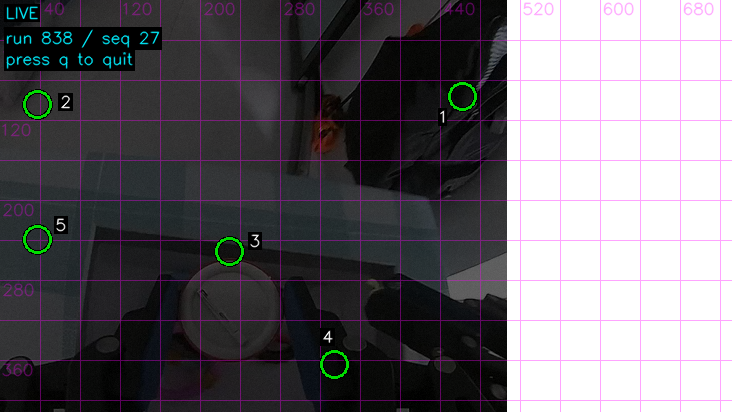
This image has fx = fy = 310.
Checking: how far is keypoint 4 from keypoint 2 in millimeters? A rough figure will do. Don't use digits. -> Eight hundred fifty-three millimetres
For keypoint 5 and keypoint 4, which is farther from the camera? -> Keypoint 5
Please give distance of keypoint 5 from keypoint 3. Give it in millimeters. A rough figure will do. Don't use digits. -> One hundred twenty-two millimetres
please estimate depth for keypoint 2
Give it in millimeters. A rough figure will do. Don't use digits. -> Six hundred twenty-eight millimetres
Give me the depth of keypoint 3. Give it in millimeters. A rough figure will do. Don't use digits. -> One hundred fifty-seven millimetres
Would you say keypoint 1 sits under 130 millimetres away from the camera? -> No
